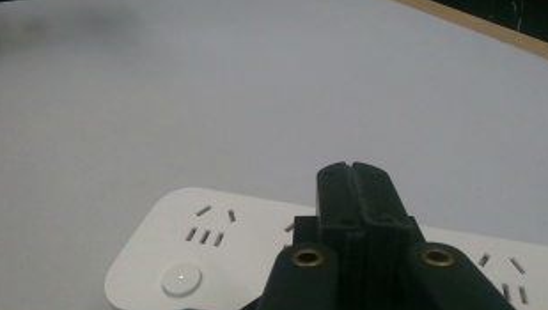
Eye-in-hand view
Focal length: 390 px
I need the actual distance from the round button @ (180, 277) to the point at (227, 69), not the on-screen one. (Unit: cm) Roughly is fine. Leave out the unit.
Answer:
24
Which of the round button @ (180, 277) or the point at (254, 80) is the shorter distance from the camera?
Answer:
round button @ (180, 277)
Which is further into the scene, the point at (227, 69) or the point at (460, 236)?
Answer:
point at (227, 69)
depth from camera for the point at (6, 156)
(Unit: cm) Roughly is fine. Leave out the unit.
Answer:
26
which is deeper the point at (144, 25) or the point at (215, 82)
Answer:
point at (144, 25)
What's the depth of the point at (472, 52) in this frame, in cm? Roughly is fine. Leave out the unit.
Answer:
39
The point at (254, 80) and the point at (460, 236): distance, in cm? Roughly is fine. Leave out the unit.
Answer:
23
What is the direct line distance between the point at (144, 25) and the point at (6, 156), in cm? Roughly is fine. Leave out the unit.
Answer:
23
